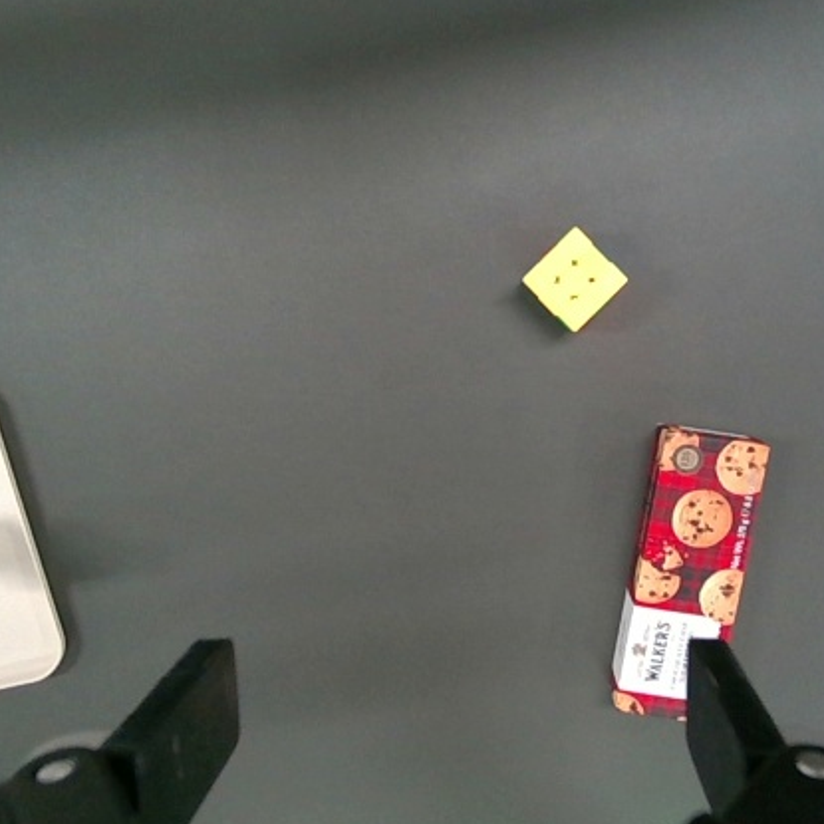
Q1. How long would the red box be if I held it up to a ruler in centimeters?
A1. Roughly 23.8 centimetres.

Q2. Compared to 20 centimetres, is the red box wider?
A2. No.

